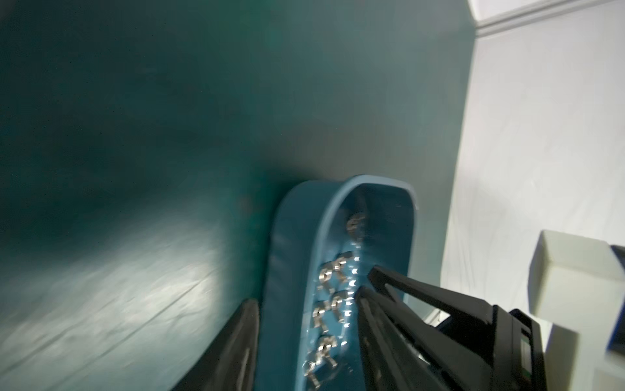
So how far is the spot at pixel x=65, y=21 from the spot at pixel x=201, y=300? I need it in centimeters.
15.2
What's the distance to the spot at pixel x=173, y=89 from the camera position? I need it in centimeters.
12.4
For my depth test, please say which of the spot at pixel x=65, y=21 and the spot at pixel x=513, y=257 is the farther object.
spot at pixel x=513, y=257
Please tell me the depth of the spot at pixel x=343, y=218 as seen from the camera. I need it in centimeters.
24.6
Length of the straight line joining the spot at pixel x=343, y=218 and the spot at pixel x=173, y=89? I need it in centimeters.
18.7
